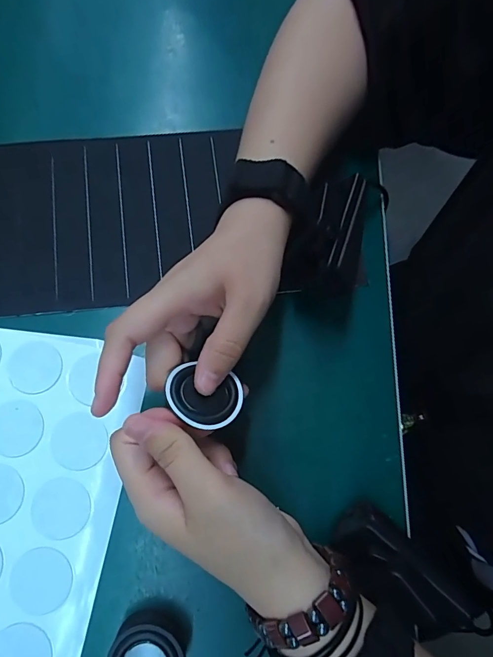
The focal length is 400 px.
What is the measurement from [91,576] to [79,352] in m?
0.139

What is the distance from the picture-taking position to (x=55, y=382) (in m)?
0.244

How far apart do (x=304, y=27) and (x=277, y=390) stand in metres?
0.238

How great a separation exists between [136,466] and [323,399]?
141 mm

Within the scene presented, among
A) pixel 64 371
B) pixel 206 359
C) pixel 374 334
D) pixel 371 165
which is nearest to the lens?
pixel 206 359

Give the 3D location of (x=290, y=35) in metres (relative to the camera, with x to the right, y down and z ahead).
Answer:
(0.027, -0.188, 0.307)

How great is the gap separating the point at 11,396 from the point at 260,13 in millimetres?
959

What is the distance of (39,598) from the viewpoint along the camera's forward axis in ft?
0.629

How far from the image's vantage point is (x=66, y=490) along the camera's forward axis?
0.219m

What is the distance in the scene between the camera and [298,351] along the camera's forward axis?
0.890 feet

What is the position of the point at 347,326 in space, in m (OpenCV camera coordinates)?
(0.066, 0.002, 0.277)

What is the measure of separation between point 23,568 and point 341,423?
0.709 feet

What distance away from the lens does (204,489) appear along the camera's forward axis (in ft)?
0.502

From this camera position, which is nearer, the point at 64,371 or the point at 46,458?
the point at 46,458

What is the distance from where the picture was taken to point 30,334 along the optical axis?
256 millimetres

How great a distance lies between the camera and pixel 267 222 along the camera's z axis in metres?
0.228

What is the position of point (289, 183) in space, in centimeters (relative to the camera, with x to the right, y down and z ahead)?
(2.2, -7.6, 24.2)

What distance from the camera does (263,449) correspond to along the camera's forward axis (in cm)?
25.0

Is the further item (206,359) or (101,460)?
(101,460)

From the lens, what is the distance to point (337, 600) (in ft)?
0.509

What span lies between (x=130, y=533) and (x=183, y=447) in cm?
9.9

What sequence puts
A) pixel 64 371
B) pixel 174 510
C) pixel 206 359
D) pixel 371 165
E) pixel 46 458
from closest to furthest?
pixel 174 510 < pixel 206 359 < pixel 46 458 < pixel 64 371 < pixel 371 165
